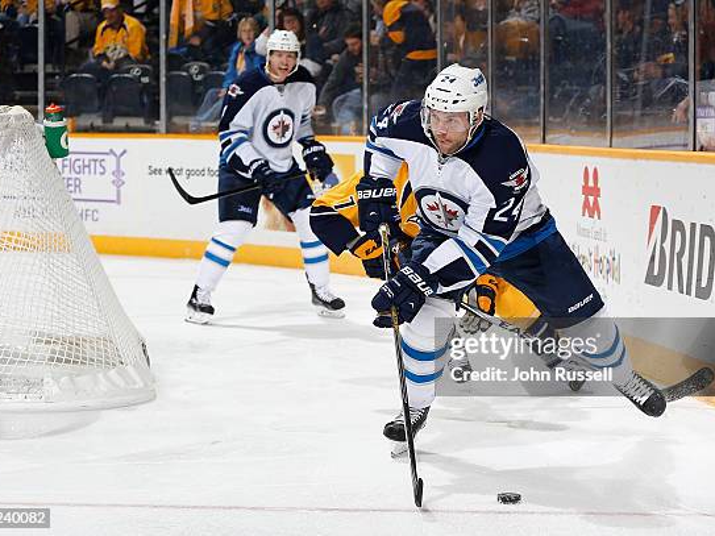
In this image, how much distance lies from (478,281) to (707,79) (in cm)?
111

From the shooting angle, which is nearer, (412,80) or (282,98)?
(282,98)

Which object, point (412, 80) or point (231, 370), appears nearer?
point (231, 370)

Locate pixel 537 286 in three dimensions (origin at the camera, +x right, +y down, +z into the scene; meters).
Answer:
(0.50, 0.05, 8.01)

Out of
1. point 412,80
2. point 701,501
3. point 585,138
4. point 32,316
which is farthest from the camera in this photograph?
point 412,80

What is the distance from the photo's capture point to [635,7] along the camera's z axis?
450 inches

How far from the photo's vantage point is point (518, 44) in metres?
13.9

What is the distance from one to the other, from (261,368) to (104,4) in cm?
956

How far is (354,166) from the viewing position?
15711mm

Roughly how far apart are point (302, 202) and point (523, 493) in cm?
632

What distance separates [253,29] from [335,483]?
11264mm

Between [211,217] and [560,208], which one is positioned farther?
[211,217]

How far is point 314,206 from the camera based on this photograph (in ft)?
26.6

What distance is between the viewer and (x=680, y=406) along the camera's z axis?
8655 mm

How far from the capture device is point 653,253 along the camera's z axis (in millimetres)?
9381

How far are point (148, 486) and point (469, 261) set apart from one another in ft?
3.24

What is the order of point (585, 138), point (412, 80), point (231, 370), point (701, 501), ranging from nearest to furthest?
1. point (701, 501)
2. point (231, 370)
3. point (585, 138)
4. point (412, 80)

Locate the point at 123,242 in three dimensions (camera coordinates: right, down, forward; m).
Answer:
(-1.45, -0.15, 17.71)

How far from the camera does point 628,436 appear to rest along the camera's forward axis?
7.86 m

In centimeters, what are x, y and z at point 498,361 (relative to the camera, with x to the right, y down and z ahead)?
(49, 33, 1002)

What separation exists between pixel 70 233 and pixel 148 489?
88.8 inches

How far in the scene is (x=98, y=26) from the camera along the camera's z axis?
64.1ft

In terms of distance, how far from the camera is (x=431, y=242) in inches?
296
